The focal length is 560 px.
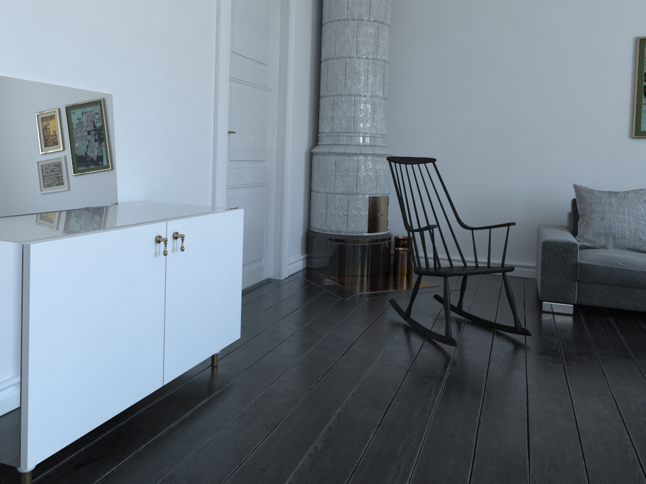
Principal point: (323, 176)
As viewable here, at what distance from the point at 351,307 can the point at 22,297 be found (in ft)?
8.03

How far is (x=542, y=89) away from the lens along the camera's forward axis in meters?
4.72

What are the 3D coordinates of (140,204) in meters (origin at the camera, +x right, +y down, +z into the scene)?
(-2.20, 0.34, 6.68)

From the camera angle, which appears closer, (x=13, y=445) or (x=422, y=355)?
(x=13, y=445)

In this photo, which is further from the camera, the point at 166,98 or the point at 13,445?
the point at 166,98

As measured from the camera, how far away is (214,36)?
11.0 feet

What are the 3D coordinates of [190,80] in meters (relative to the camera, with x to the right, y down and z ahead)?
(-0.75, -0.54, 3.13)

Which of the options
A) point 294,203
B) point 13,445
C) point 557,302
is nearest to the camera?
point 13,445

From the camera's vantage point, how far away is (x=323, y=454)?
6.04 feet

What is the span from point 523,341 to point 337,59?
2.67 m

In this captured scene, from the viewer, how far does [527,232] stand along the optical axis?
4.79 meters

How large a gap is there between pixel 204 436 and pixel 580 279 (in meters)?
2.65

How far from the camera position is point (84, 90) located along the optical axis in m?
2.37

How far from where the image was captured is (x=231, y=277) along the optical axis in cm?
251

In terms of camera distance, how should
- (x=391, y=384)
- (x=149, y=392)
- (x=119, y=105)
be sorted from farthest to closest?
(x=119, y=105) > (x=391, y=384) > (x=149, y=392)

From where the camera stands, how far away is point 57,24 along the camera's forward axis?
2.23 m

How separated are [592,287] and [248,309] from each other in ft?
7.27

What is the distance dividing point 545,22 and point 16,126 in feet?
13.7

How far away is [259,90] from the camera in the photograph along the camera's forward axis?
161 inches

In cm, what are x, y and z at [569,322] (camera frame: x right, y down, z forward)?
(154, 92, 347)

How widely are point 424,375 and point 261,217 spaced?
198 centimetres

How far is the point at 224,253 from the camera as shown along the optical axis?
2447mm

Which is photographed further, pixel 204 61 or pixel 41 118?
pixel 204 61
